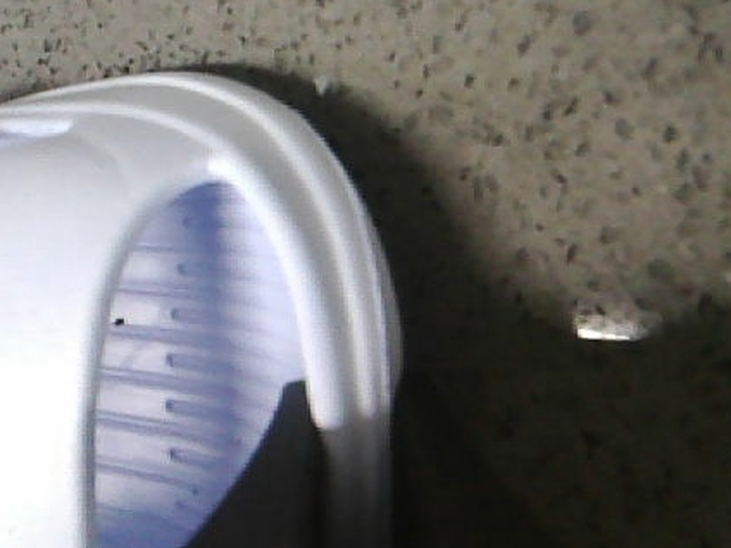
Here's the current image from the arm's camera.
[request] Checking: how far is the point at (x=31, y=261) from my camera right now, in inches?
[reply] 5.0
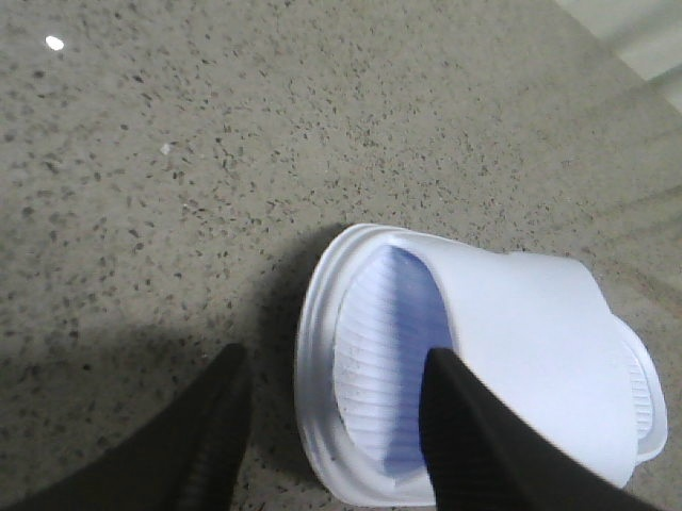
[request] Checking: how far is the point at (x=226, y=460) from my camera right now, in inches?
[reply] 3.6
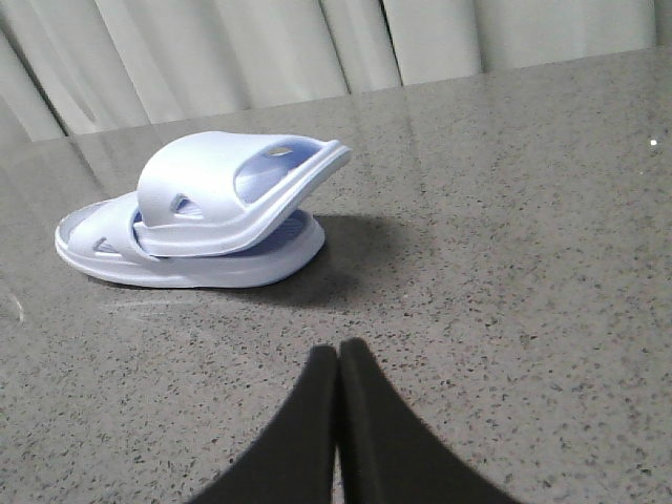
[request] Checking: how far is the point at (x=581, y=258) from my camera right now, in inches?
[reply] 11.1
